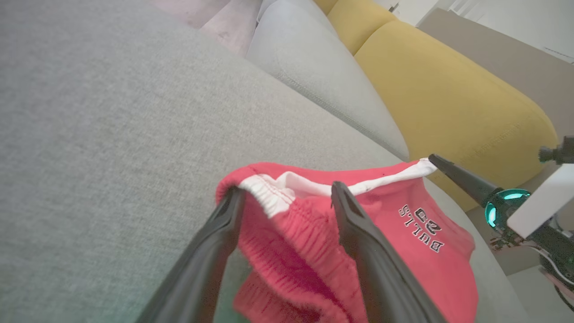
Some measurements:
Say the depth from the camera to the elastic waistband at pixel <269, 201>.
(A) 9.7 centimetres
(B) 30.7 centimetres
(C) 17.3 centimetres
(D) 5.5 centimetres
(A)
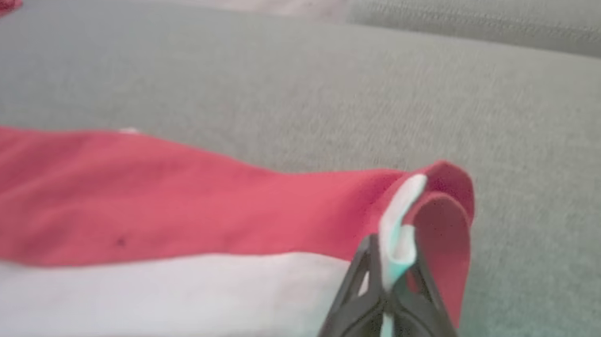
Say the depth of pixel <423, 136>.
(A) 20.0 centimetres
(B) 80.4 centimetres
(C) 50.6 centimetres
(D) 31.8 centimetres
(A)
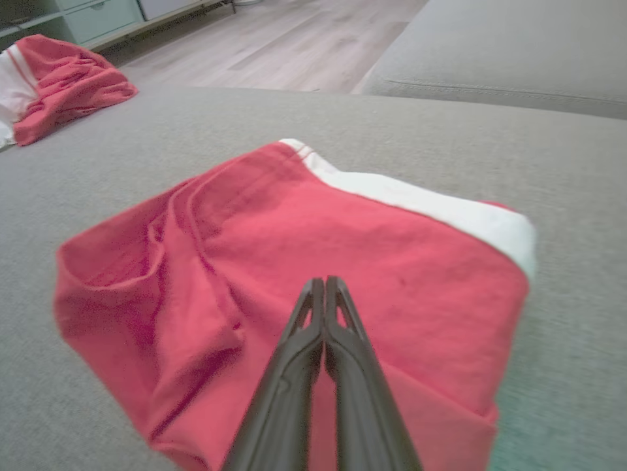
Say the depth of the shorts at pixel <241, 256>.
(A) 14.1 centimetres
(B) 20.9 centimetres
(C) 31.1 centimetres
(A)
